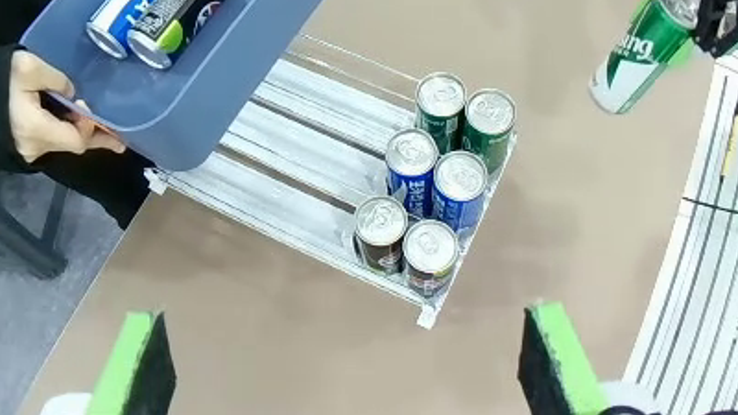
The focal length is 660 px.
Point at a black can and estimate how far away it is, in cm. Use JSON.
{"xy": [379, 220], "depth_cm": 62.7}
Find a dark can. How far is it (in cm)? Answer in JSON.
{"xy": [187, 2], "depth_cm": 60.2}
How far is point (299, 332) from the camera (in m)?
0.702
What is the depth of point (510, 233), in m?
0.736
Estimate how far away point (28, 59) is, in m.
0.513
